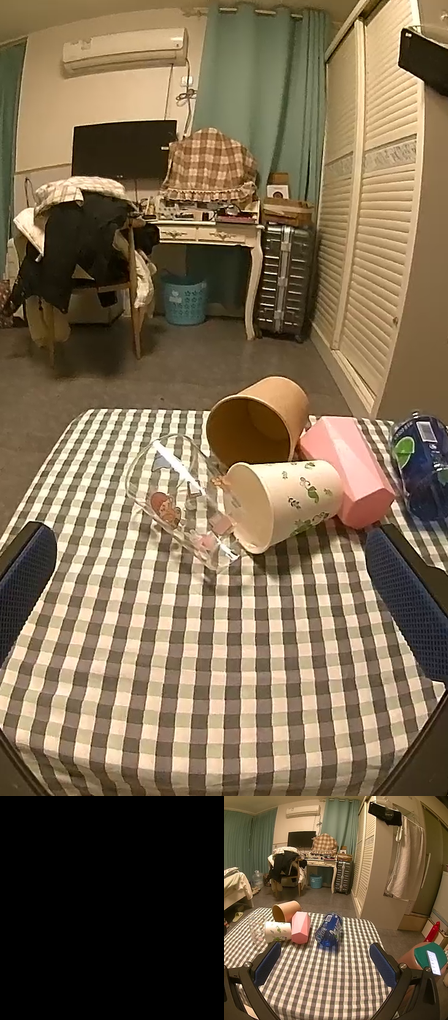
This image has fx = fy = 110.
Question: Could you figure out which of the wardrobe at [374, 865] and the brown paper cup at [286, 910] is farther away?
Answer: wardrobe

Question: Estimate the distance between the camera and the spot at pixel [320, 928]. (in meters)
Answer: 0.293

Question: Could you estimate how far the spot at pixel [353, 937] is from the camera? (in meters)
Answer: 0.354

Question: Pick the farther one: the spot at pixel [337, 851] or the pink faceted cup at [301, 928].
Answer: spot at pixel [337, 851]

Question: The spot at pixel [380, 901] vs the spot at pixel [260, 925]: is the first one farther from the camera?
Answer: yes

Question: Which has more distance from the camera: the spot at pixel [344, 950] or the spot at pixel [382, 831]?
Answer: spot at pixel [382, 831]

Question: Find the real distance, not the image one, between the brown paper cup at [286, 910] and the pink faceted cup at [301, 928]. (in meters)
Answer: 0.091

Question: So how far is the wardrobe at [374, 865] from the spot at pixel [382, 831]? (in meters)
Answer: 0.400

